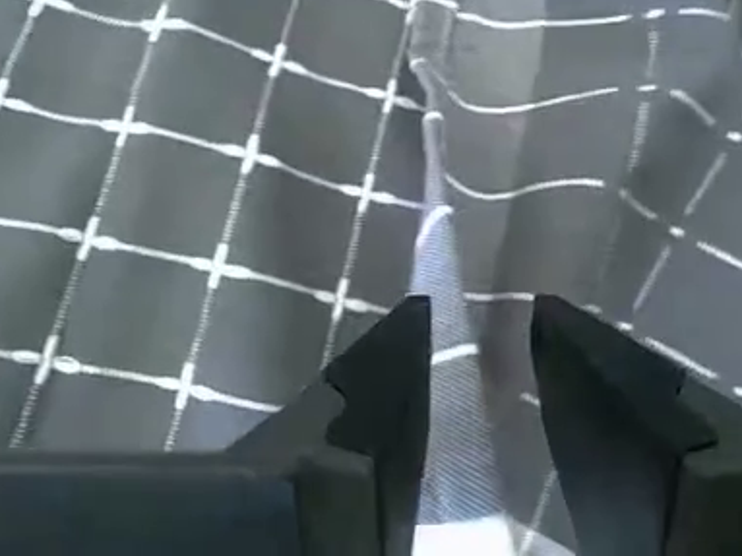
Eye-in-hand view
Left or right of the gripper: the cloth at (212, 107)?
Left
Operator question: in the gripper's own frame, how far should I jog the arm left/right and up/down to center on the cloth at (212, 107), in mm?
71 millimetres to the left, then 23 millimetres up
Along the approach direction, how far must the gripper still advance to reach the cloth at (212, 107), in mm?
81 millimetres
